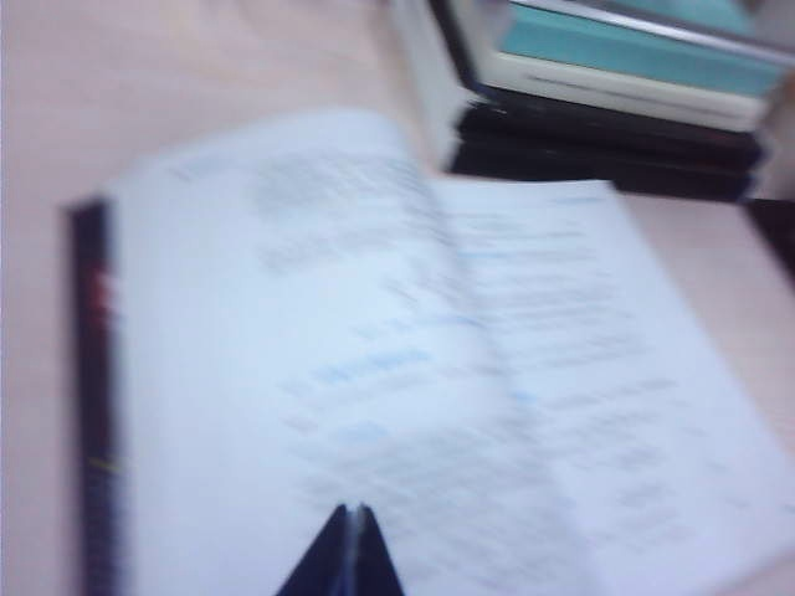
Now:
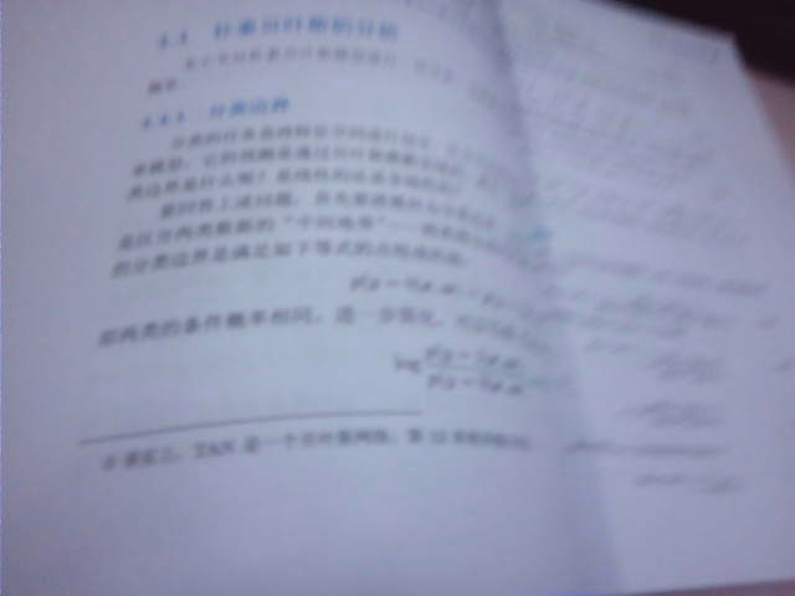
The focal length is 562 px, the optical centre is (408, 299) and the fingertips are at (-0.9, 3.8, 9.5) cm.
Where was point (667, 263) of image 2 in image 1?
[607, 384]
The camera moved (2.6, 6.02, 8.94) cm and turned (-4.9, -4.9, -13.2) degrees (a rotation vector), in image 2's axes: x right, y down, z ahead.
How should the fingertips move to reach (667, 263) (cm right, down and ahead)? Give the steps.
Match in image 1: (607, 384)
Lens distortion: small
Without the rotation = (607, 384) rotated by (4.9, 4.9, 13.2) degrees = (640, 387)
Disparity in y = 387 - 263 = 124 px
Pixels from centre = 387 - 299 = 88 px
Depth = (focal length · move down - pixels from centre · move ahead) / disparity = (562 · 6.02 - 88 · 8.94) / 124 = (3383.24 - 786.72) / 124 = 2596.52 / 124 = 20.9 cm
Right of the camera = (x - centre x) · depth / focal length = (667 - 408) · 20.9 / 562 = 9.6 cm
Down from the camera = (y - centre y) · depth / focal length = (263 - 299) · 20.9 / 562 = -1.3 cm
Offset = (right, down, depth) - fingertips = (9.6, -1.3, 20.9) - (-0.9, 3.8, 9.5) = (10.5, -5.1, 11.4) cm
Is that point where the fingertips would close? no
